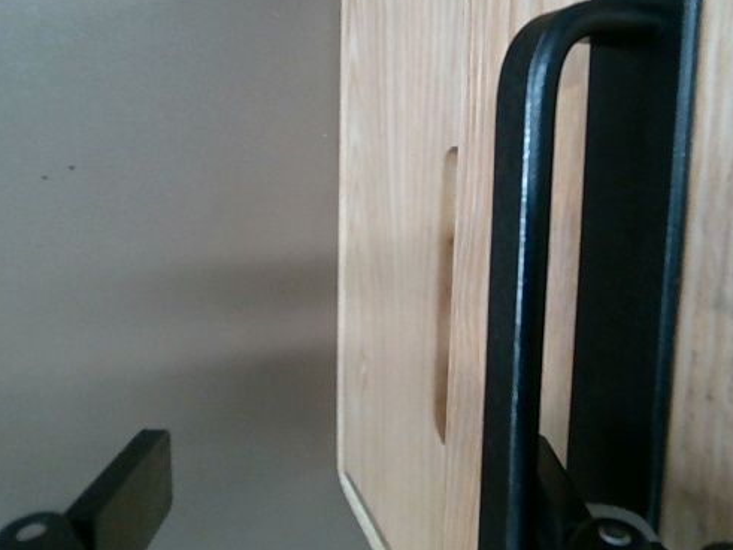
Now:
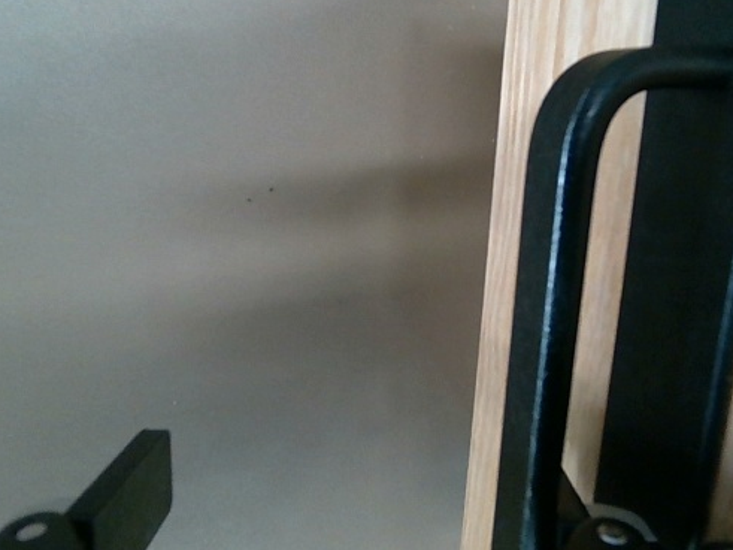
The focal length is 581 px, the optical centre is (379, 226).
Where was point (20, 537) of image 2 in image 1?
on the gripper
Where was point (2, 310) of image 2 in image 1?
out of view
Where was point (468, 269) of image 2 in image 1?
[294, 272]
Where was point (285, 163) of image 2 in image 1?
[83, 141]
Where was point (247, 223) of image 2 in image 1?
[34, 204]
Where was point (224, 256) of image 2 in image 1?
[5, 240]
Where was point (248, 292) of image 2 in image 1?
[34, 284]
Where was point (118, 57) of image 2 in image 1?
out of view
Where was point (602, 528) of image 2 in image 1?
on the gripper
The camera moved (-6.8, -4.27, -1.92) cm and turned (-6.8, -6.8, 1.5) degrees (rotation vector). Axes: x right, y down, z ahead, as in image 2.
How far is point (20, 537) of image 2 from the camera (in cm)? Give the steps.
In image 1: it moves with the camera, so can't triangulate
Depth by eye ≈ 9.9 cm
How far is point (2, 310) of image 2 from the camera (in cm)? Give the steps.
In image 1: out of view, so can't triangulate
Depth by eye ≈ 31.9 cm
